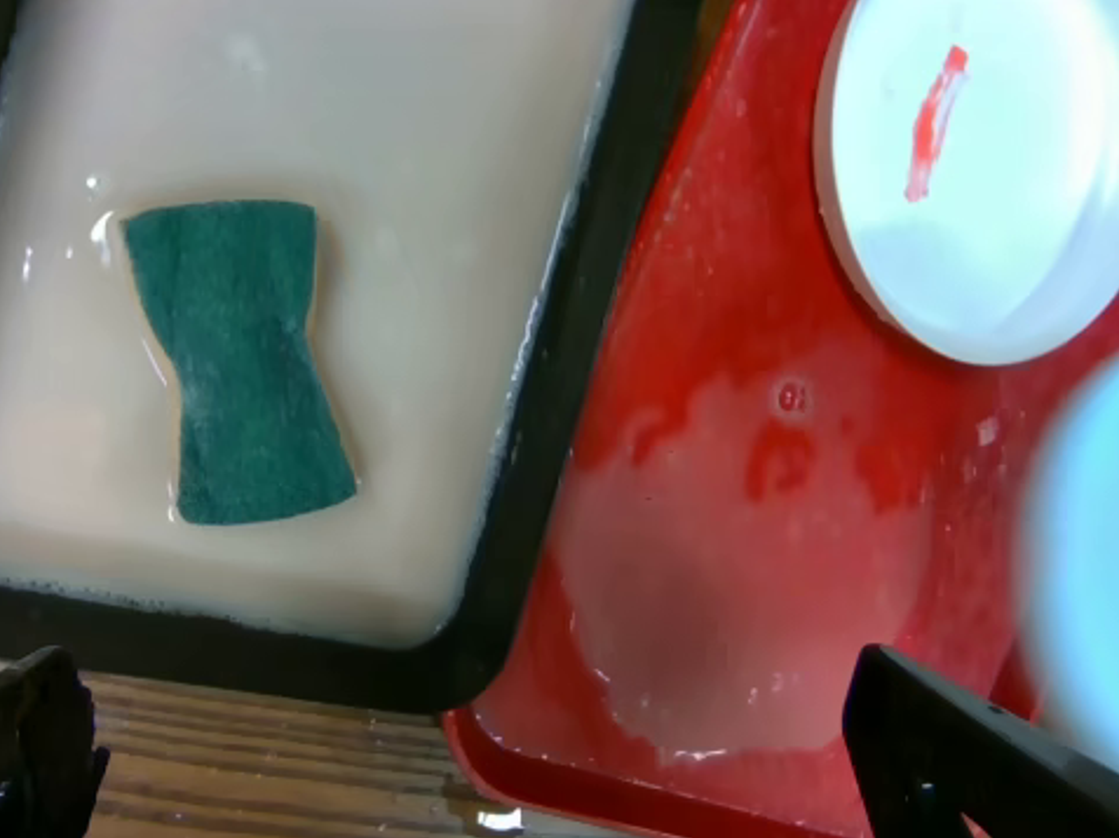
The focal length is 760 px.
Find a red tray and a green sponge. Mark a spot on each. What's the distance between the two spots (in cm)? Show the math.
Red tray: pixel (787, 503), depth ≈ 31.3 cm
Green sponge: pixel (224, 254), depth ≈ 23.0 cm
Offset in the image plane ≈ 22.2 cm
Depth offset = 31.3 - 23.0 = 8.3 cm
Distance = √(offset in the image plane² + depth offset²) = √(22.2² + 8.3²) = 23.7 cm
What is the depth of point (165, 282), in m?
0.23
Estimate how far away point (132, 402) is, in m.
0.23
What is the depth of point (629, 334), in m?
0.28
